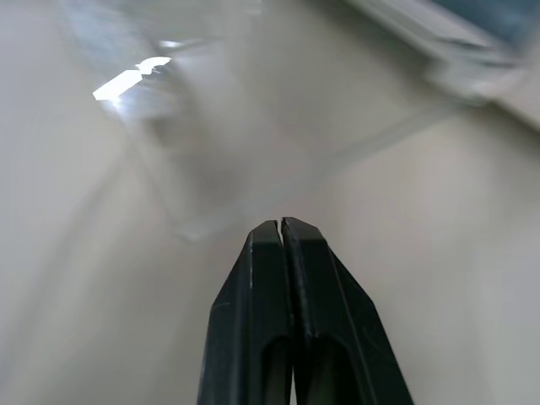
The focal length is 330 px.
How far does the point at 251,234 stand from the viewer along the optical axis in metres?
0.08

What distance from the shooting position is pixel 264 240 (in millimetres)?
76

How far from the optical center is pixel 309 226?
0.08m

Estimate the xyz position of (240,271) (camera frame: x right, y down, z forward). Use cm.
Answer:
(-0.5, 1.5, 7.0)

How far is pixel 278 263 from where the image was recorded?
0.227 ft

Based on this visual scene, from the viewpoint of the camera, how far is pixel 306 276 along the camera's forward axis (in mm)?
65

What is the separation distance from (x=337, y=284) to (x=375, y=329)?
0.034ft

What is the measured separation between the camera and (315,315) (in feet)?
0.20

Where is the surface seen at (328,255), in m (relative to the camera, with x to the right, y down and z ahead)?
(0.013, 0.011, 0.069)

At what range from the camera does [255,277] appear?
2.60 inches

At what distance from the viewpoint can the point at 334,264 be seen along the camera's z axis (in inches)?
2.68

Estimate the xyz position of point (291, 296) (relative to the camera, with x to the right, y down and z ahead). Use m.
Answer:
(0.005, 0.019, 0.066)

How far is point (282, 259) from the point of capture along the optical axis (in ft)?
0.23
